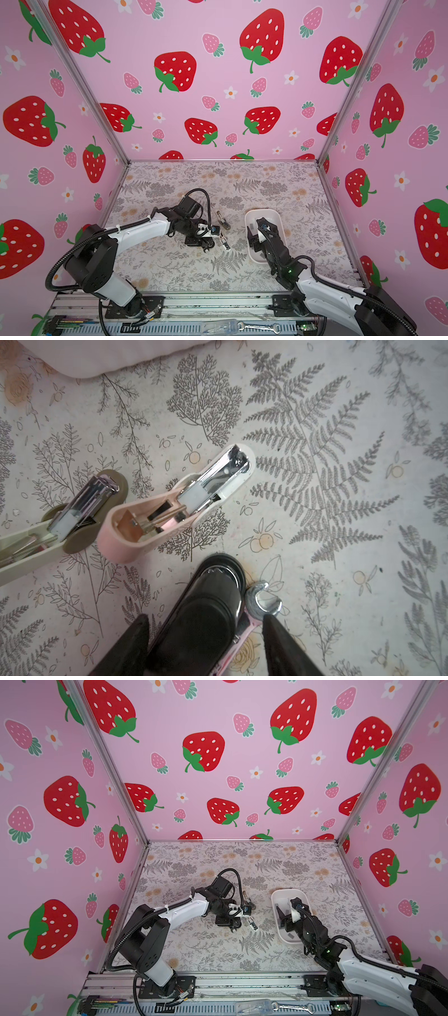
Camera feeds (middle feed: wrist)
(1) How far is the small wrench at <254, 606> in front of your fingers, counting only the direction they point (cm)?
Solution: 3
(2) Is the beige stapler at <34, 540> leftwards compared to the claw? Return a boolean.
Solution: true
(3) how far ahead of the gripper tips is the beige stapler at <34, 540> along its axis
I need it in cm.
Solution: 5
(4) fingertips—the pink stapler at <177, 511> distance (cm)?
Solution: 6
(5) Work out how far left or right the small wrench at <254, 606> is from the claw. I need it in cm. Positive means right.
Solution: +3
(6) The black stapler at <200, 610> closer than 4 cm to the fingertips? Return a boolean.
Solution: true
